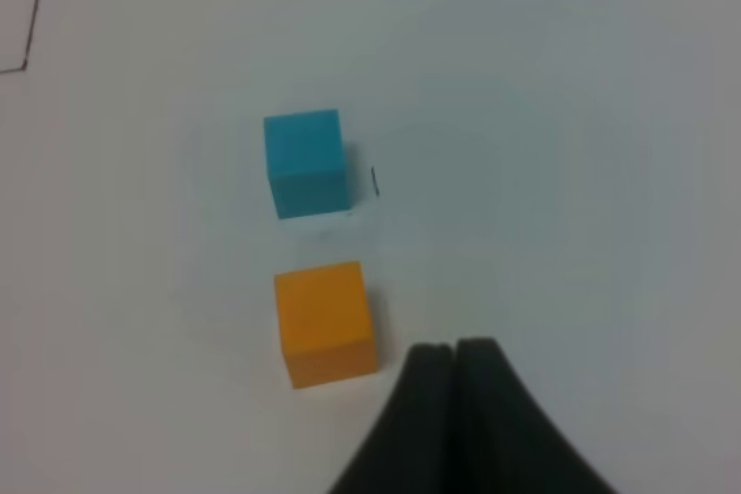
With image rows numbered from the top starting at zero, is the row number of the blue cube at [303, 141] larger than that of the orange cube at [327, 331]?
A. no
B. yes
A

In pixel coordinates where y counts downward from the top row, which of the orange cube at [327, 331] or the blue cube at [303, 141] has the smaller y value?
A. the orange cube
B. the blue cube
B

